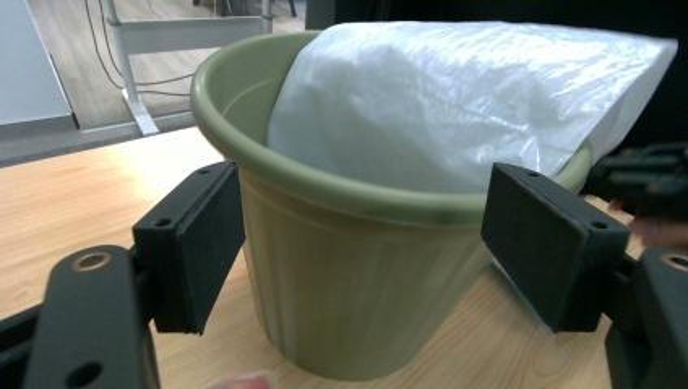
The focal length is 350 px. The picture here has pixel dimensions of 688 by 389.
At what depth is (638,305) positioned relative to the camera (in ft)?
0.213

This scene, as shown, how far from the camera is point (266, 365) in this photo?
10.47 inches

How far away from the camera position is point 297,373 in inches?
10.42

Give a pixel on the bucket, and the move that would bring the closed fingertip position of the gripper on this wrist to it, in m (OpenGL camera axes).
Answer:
(349, 284), offset (-0.002, -0.049, -0.068)

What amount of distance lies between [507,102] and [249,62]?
0.163 m

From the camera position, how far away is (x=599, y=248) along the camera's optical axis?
0.070 meters

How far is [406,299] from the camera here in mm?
186

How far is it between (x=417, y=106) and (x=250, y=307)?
218 mm

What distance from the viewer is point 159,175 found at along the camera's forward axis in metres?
0.421

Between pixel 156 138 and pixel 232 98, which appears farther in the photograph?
pixel 156 138

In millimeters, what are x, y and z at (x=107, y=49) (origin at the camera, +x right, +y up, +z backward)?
(-1456, 897, -2154)

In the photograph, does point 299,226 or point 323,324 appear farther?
point 323,324

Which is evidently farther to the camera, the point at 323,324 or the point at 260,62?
the point at 260,62

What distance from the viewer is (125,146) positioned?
0.458 m

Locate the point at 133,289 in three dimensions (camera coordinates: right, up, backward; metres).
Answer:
(-0.036, -0.016, -0.061)

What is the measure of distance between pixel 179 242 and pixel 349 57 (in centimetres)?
18.2

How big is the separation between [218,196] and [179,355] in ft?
0.761

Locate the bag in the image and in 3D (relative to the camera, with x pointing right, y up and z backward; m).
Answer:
[453, 104], at (0.060, 0.049, -0.193)

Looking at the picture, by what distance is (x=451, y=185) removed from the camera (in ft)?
0.608
